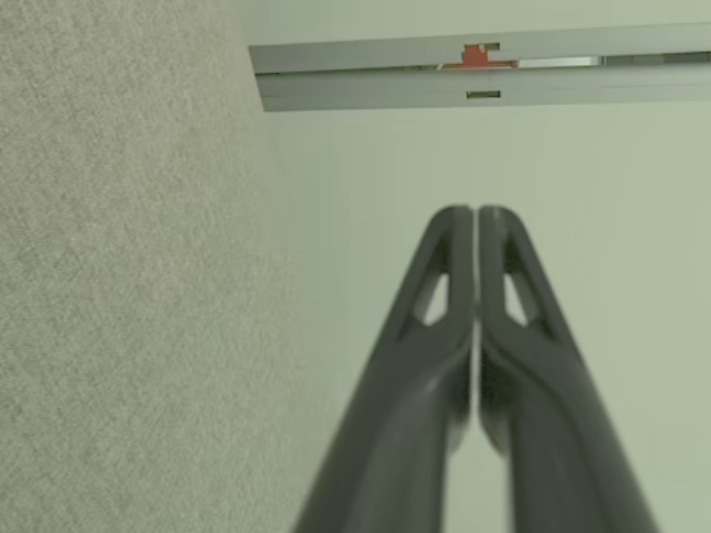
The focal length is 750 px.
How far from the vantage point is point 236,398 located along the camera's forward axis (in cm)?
38.3

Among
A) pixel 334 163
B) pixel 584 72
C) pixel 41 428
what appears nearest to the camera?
pixel 41 428

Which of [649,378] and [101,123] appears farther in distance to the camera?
[649,378]

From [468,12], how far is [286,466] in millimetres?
446

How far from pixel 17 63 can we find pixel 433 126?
0.58 m

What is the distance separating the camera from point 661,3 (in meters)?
0.64

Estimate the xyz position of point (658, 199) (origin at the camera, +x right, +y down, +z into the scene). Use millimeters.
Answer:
(331, -72, 771)

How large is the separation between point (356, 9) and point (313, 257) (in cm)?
31.1

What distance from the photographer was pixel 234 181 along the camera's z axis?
385 mm

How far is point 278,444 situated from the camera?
450 mm

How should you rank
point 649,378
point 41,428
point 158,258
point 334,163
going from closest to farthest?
point 41,428 < point 158,258 < point 334,163 < point 649,378

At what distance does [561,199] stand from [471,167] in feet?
0.35

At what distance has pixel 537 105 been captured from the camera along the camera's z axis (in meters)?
0.73

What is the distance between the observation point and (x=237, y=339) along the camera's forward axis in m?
0.39

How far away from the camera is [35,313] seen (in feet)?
0.77

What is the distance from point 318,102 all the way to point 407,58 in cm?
11.1

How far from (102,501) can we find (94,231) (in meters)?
0.09

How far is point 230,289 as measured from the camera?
376 mm

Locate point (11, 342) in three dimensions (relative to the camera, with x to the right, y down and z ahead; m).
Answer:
(-0.096, 0.021, 0.224)

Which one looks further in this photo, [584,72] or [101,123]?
[584,72]

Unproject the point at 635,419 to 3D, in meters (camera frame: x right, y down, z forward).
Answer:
(0.376, 0.206, 0.977)

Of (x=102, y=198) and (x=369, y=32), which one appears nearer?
(x=102, y=198)

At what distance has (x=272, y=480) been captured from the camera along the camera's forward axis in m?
0.44
